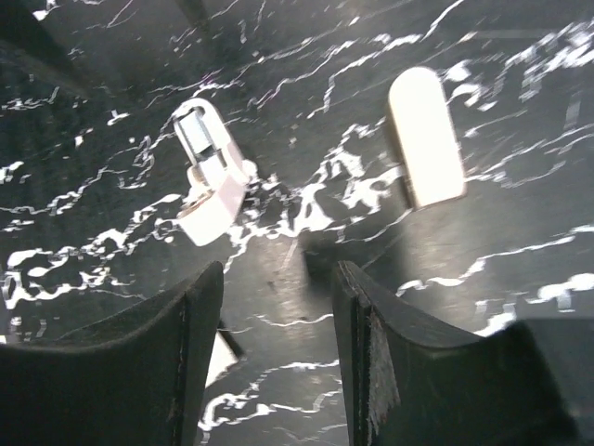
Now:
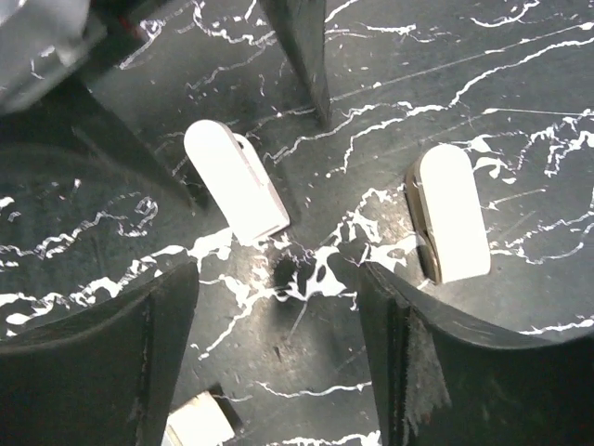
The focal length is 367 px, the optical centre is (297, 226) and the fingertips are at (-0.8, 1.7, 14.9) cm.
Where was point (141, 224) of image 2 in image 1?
[140, 176]
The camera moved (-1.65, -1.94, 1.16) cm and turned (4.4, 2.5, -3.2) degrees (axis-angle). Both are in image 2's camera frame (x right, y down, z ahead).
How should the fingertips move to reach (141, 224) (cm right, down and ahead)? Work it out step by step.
Match in image 1: (140, 176)
Lens distortion: small
Corrected for the turn = (140, 176) rotated by (-4.4, -2.5, 3.2) degrees = (124, 195)
Parallax in y = 195 − 224 = -29 px
Pixels from centre = 195 − 226 = -31 px
Depth = (focal length × move down − pixels from centre × move ahead) ÷ parallax = (367 × (-1.94) − (-31) × 1.16) ÷ (-29) = (-711.98 − (-35.96)) ÷ (-29) = -676.02 ÷ (-29) = 23.3 cm
Right of the camera = (x − centre x) × depth ÷ focal length = (141 − 297) × 23.3 ÷ 367 = -9.9 cm
Down from the camera = (y − centre y) × depth ÷ focal length = (224 − 226) × 23.3 ÷ 367 = -0.1 cm
Offset = (right, down, depth) − fingertips = (-9.9, -0.1, 23.3) − (-0.8, 1.7, 14.9) = (-9.1, -1.8, 8.4) cm
If I closed now, would that point be between the fingertips? no
